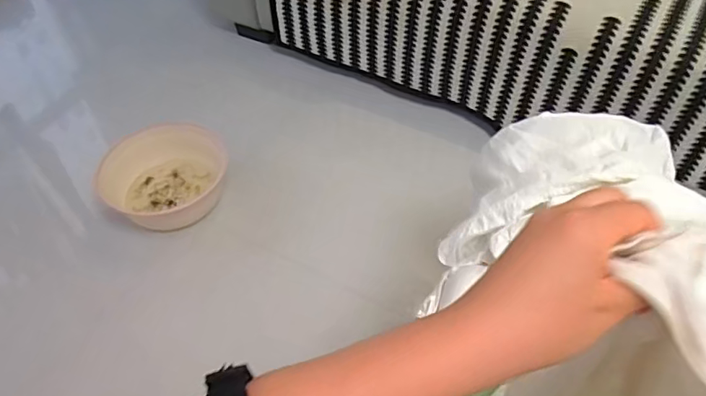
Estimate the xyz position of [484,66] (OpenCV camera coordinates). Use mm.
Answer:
(355, -354, 1453)

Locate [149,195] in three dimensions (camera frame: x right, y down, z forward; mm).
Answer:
(-545, -8, 1445)

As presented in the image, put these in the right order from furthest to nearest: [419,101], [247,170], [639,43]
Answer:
1. [419,101]
2. [247,170]
3. [639,43]

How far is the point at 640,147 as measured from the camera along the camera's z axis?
2.539ft

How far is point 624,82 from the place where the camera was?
4.176 feet

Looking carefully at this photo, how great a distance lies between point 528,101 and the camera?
1442 millimetres

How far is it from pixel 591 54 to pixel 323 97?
2.997 feet

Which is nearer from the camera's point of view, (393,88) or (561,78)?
(561,78)

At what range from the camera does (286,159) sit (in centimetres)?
201.4

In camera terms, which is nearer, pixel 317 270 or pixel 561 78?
pixel 561 78

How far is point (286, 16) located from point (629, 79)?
3.265 feet

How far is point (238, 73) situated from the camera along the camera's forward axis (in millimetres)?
2021

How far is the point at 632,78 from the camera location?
4.134ft

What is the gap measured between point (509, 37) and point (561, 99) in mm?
211

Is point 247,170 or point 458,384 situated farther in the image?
point 247,170

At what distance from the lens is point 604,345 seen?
346mm

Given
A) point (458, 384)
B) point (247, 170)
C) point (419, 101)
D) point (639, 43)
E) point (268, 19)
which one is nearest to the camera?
point (458, 384)

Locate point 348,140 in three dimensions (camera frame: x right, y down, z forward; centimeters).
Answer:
(-1.6, -20.0, 186.9)

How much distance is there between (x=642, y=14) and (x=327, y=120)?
1.03m

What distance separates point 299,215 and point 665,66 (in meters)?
0.96

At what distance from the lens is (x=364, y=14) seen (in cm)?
153.4

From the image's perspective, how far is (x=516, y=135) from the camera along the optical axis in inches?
33.76

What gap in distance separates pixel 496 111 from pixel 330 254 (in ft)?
2.01
